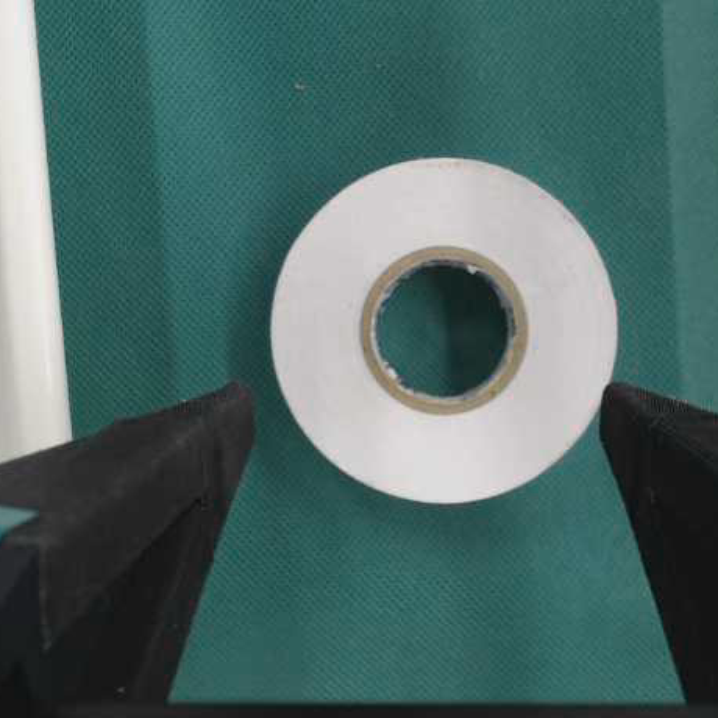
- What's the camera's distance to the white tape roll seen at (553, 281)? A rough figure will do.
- It's 22 centimeters away.
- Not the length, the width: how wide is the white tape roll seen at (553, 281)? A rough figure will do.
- 7 centimeters, roughly.
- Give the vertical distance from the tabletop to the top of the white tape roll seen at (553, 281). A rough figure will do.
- Its top is 2 centimeters up.
